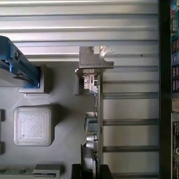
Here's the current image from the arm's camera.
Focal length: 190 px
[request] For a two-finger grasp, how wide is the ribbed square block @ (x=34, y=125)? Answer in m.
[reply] Best guess: 0.028 meters.
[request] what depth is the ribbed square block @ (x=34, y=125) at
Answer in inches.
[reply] Estimated at 5.4 inches.
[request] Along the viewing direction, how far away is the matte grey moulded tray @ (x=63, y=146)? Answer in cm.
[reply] 27.8 centimeters from the camera.
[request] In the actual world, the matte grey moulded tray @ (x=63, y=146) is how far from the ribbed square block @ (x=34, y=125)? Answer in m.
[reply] It's about 0.151 meters.
